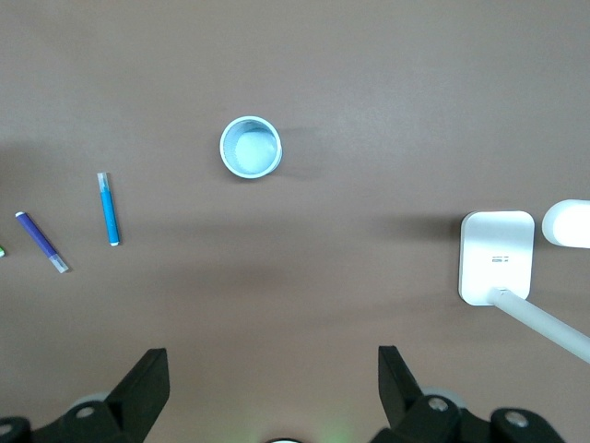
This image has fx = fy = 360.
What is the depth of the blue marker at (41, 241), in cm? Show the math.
True size ~ 13.2 cm
Endpoints: (18, 212), (65, 270)
Apparent size = sqrt((65 - 18)**2 + (270 - 212)**2) = 75 px
Distance = focal length * true size / apparent size = 360 * 13.2 / 75 = 63.4 cm
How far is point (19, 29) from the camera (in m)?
0.595
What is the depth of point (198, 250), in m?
0.651
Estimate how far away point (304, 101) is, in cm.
60.1
